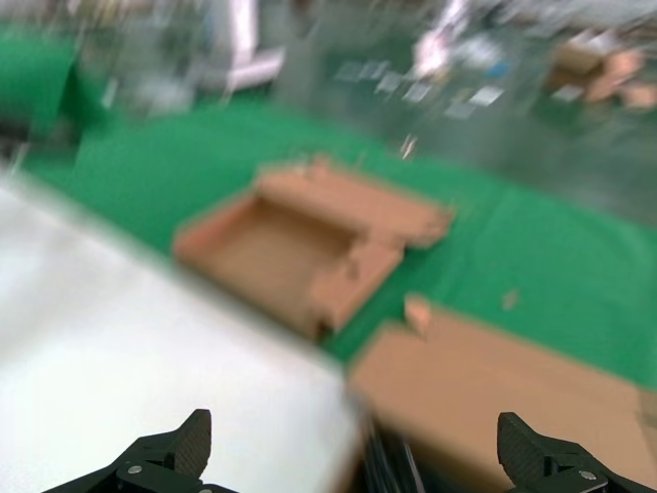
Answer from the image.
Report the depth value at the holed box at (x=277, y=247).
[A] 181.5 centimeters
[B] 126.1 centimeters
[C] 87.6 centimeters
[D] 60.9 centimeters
[D]
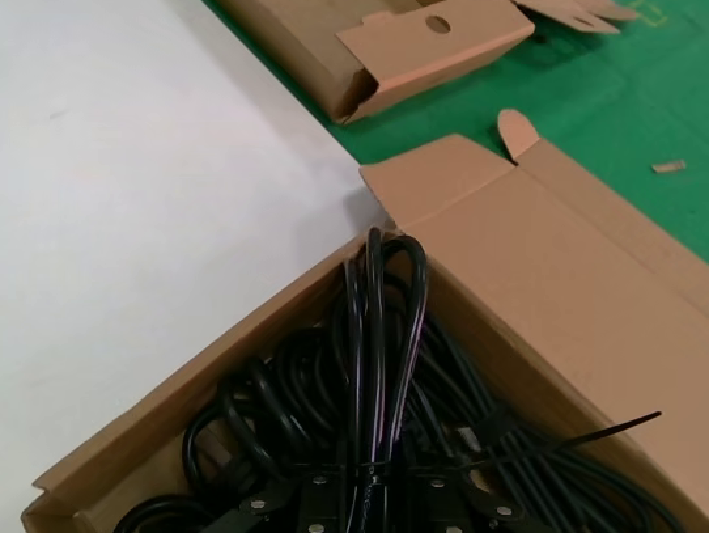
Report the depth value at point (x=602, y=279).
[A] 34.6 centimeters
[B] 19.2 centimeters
[A]
